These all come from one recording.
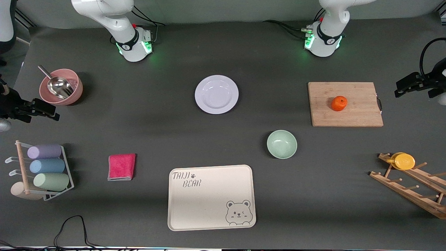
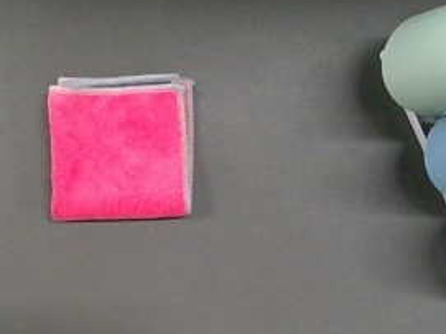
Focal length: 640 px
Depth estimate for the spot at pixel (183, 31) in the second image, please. 0.558 meters
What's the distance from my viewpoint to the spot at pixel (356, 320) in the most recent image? 0.571 meters
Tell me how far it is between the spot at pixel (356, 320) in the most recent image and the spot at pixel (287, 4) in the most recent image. 0.280 meters
